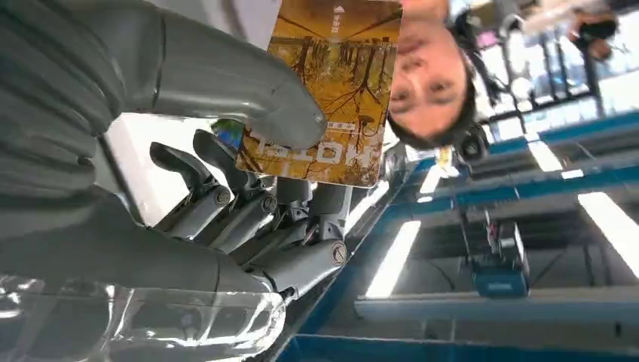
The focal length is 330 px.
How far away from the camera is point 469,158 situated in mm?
1733

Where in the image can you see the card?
[332,90]

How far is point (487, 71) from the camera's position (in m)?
1.539
